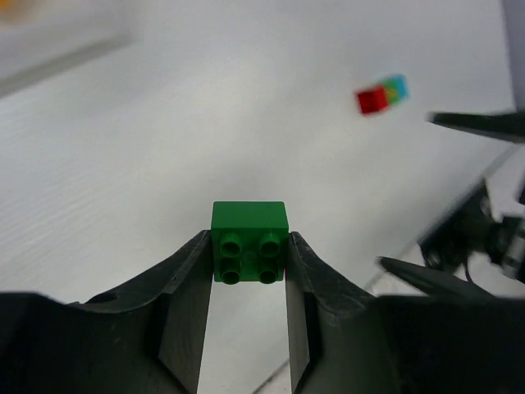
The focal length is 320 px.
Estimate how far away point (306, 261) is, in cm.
10.4
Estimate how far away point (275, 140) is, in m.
0.37
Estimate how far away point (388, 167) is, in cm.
46.1
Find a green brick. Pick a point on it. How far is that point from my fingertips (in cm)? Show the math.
Where the fingertips would meet: pixel (247, 238), depth ≈ 14.9 cm
Green brick: pixel (248, 229), depth ≈ 12.4 cm
Forward = object depth - fingertip depth = 12.4 - 14.9 = -2.5 cm
Right of the fingertips ≈ 0.1 cm
Down from the fingertips ≈ -0.6 cm
Total distance = √(forward² + right² + down²) = √((-2.5)² + 0.1² + (-0.6)²) = 2.6 cm
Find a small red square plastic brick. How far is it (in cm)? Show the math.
Location: (372, 100)
Edge pixels: (358, 104), (386, 96)
Size in the image = √((386 - 358)² + (104 - 96)²) = 29 px
Physical size ≈ 3.5 cm
Depth = focal length × physical size / size in the image = 320 × 3.5 / 29 = 38.6 cm
